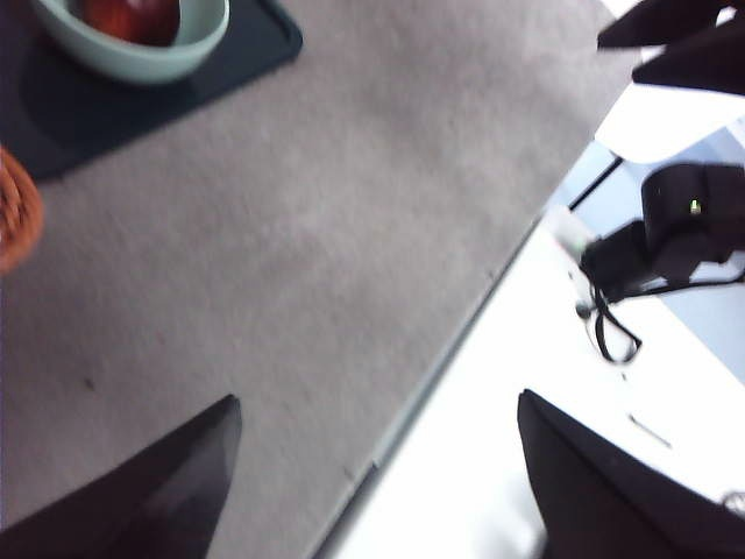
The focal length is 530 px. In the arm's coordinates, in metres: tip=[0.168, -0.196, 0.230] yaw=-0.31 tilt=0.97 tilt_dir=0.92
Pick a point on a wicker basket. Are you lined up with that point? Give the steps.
Wicker basket: at (21, 210)
Where the gripper would land if lowered straight down: (215, 517)
Gap right in the image ≈ -0.119 m
Gap up in the image ≈ 0.115 m
Image right, in the arm's axes = (cos(yaw), sin(yaw)) = (cos(-0.31), sin(-0.31)) = (0.952, -0.305)
Image up, in the arm's axes = (-sin(yaw), cos(yaw)) = (0.305, 0.952)
Move = gap right · image right + gap up · image up = -0.119 · (0.952, -0.305) + 0.115 · (0.305, 0.952) = (-0.078, 0.146) m
Target = tip + move = (0.168, -0.196) + (-0.078, 0.146) = (0.090, -0.050) m
Length of the move = √((-0.078)² + 0.146²) = 0.166 m
Lined up (within 0.02 m)? 0.166 ≥ 0.02, so no
